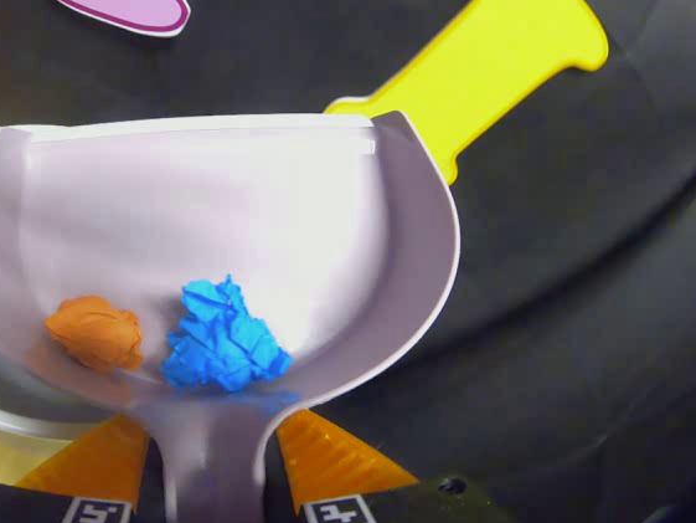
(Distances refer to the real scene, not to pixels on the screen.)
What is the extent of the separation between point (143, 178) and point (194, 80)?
0.172m

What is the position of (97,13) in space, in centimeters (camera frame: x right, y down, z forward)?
(-17.7, -22.3, 20.4)

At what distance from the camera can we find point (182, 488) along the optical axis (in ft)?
0.271

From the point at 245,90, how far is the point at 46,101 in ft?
0.759

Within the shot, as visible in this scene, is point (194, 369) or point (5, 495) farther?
point (194, 369)

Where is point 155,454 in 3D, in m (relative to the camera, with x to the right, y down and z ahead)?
(-0.047, 0.063, 0.089)

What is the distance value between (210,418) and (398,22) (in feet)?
0.878

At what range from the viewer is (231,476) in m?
0.091

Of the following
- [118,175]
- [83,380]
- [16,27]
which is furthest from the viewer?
[16,27]

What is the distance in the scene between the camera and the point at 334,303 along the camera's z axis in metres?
0.164

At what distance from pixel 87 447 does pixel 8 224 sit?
0.120m

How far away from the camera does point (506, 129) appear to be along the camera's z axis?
10.21 inches

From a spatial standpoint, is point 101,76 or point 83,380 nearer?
point 83,380

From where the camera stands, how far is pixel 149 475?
79mm

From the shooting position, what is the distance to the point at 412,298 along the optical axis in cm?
15.1

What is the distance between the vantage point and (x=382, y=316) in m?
0.156

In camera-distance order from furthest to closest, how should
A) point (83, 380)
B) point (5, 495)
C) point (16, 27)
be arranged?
1. point (16, 27)
2. point (83, 380)
3. point (5, 495)

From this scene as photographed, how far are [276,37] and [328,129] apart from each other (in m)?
0.123

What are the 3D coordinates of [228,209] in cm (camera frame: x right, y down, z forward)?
(-5.1, -2.5, 16.3)

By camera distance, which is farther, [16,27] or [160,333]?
[16,27]

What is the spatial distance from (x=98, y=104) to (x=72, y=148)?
0.214 m

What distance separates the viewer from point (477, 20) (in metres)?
0.207

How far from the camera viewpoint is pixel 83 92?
0.281 metres
